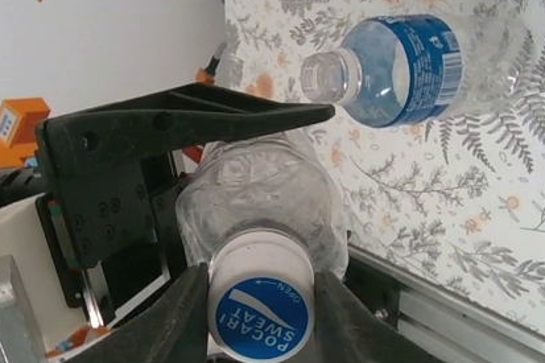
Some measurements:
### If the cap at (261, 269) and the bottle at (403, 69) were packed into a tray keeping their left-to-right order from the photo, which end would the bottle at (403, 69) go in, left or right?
Right.

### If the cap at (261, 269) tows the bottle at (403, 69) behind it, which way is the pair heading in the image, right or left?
Left.

